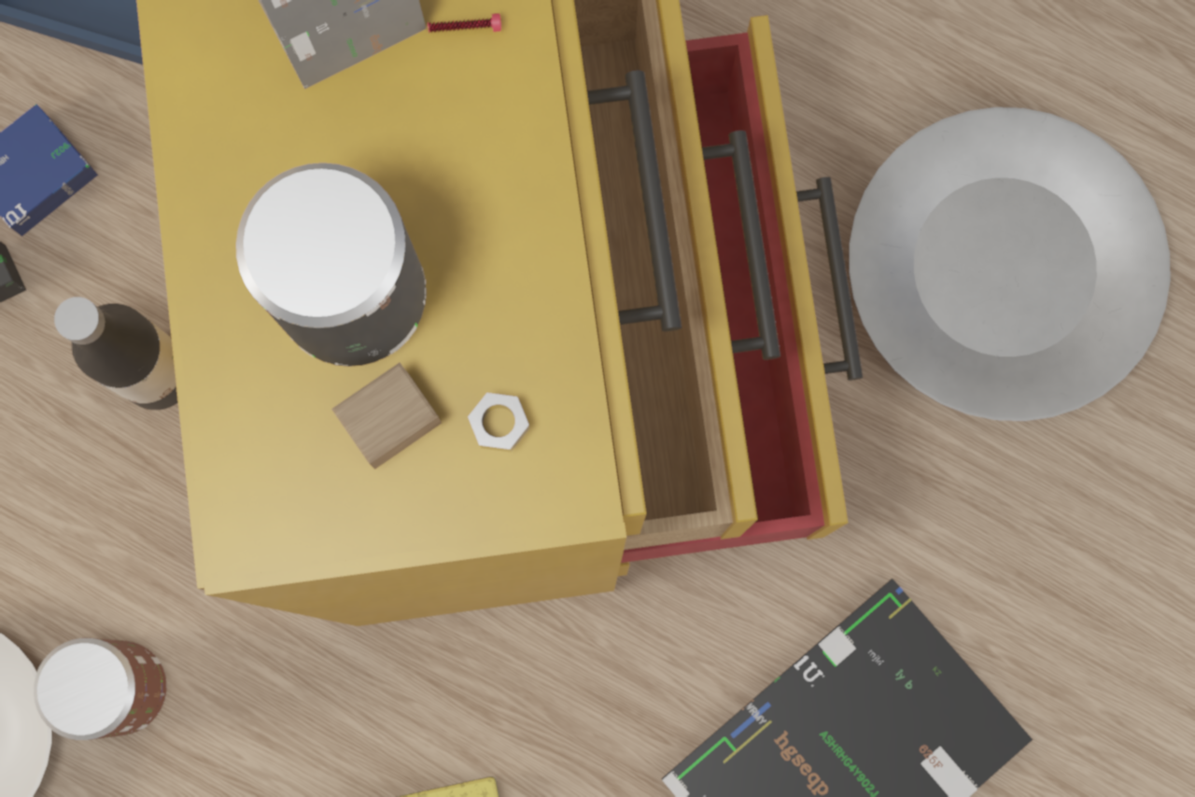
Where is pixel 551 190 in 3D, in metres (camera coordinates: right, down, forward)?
(-0.023, -0.104, 0.909)

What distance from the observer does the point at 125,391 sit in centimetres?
136.9

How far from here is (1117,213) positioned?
1.481 metres

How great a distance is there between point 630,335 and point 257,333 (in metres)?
0.341

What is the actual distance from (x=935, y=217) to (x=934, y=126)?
0.244 feet

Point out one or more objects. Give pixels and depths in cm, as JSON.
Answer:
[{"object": "nut", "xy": [490, 405], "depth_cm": 87.9}, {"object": "book", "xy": [862, 719], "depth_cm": 142.2}]

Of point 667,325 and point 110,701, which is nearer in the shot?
point 667,325

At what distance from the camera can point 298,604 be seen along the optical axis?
3.451 feet

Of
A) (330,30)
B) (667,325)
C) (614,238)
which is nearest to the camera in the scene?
(330,30)

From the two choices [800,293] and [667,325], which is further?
[800,293]

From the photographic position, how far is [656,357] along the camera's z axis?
3.868 feet

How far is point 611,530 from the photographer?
88.3 centimetres

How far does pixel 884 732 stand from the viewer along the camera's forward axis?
142.1 centimetres

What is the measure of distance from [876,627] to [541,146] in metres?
0.653

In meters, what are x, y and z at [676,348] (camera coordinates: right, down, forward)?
(0.051, -0.032, 1.180)

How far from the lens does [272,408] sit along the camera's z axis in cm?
89.3

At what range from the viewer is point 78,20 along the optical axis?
59.59 inches

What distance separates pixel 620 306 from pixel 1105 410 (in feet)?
1.616
